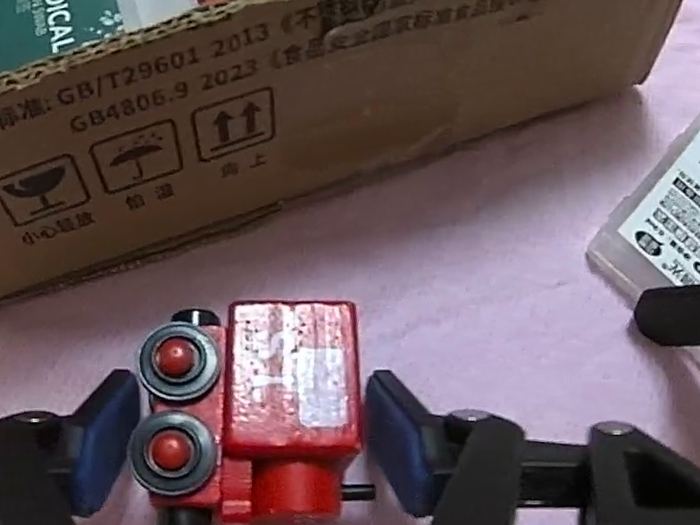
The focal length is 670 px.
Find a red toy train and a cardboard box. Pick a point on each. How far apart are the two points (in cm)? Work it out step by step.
Red toy train: at (253, 431), depth ≈ 12.8 cm
Cardboard box: at (89, 162), depth ≈ 14.7 cm
Offset in the image plane ≈ 6.6 cm
Depth offset = 14.7 − 12.8 = 1.9 cm
Straight-line distance = √(offset in the image plane² + depth offset²) = √(6.6² + 1.9²) = 6.9 cm
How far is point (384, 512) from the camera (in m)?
0.148
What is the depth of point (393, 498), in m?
0.149
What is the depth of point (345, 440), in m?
0.127
